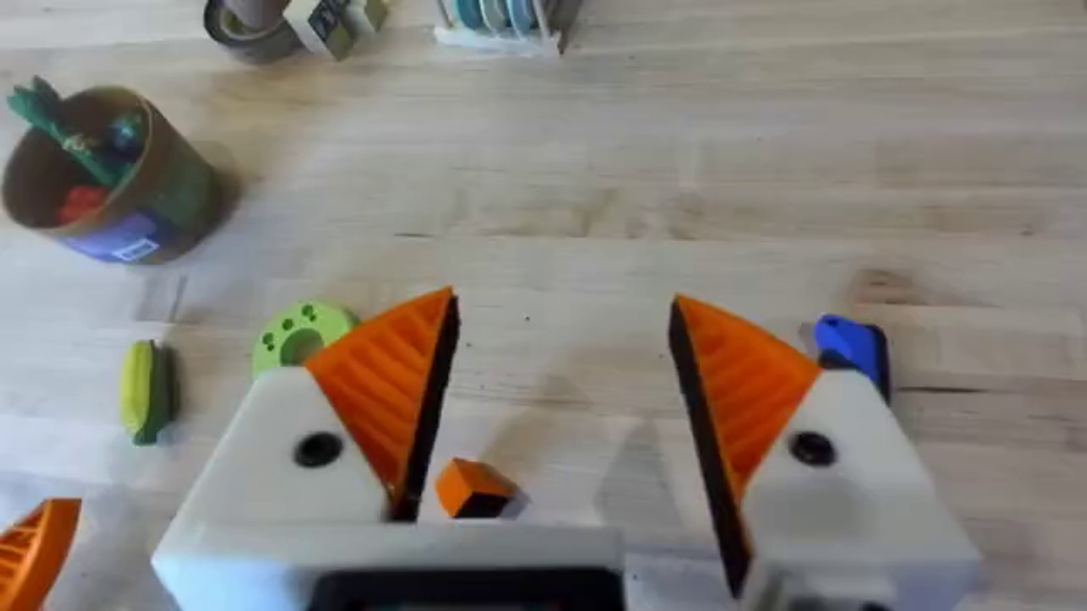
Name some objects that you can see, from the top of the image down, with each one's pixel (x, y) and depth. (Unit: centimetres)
white dish rack: [557, 34]; 55.2 cm
black tape roll: [275, 43]; 62.3 cm
green toy vegetable: [38, 104]; 50.4 cm
brown cup: [170, 197]; 51.9 cm
red toy vegetable: [82, 201]; 52.6 cm
green ring: [308, 326]; 49.3 cm
blue plastic object: [861, 345]; 38.8 cm
green toy vegetable: [148, 387]; 49.2 cm
orange cube: [466, 487]; 39.8 cm

